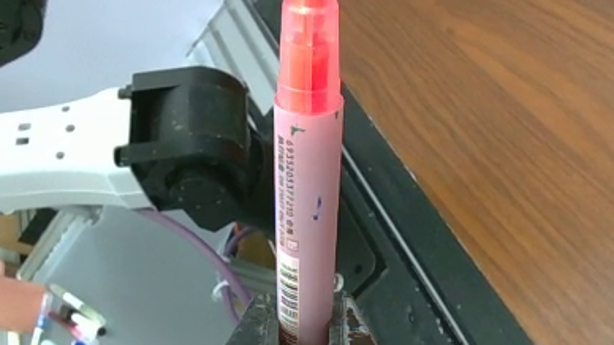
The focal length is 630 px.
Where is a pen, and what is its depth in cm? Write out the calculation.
Position in the image: (307, 163)
Opposite edges: (274, 170), (341, 170)
Size in pixels = 341 - 274 = 67 px
True size ≈ 1.1 cm
Distance from the camera = focal length * true size / size in pixels = 630 * 1.1 / 67 = 10.3 cm
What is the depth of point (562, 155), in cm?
34.0
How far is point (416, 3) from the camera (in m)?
0.456
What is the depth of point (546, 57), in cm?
36.4
